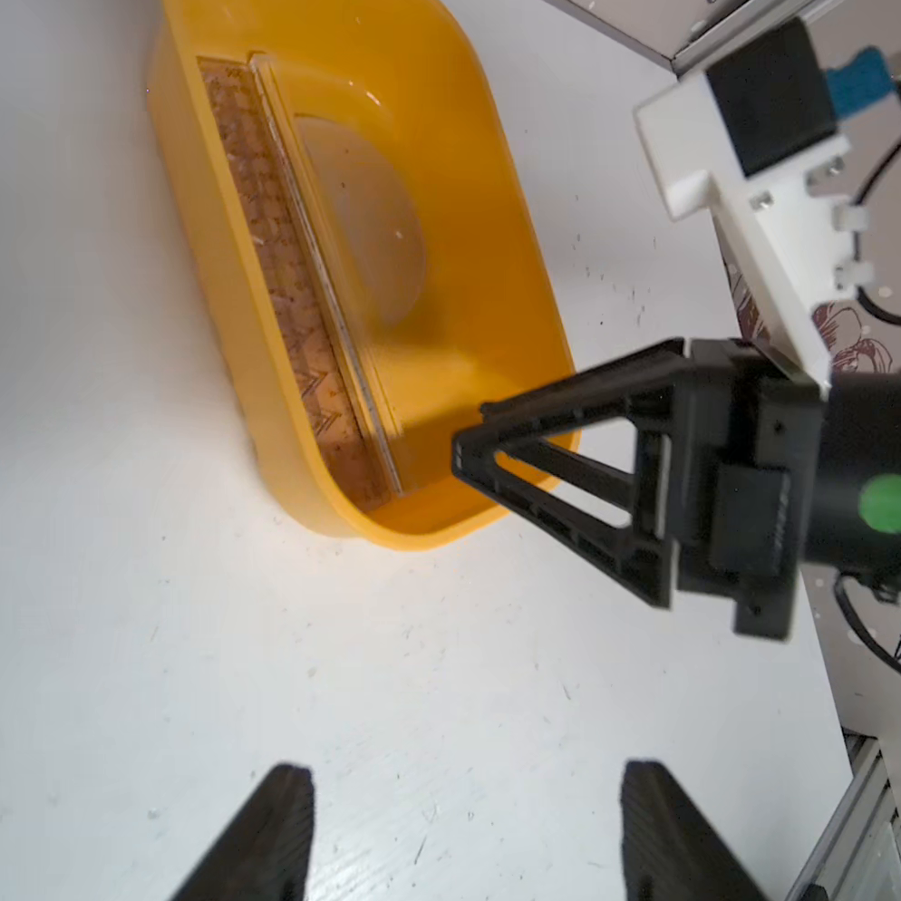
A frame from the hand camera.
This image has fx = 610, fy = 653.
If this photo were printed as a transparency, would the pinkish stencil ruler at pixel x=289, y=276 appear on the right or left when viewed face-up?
left
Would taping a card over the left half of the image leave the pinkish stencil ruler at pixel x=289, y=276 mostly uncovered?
no
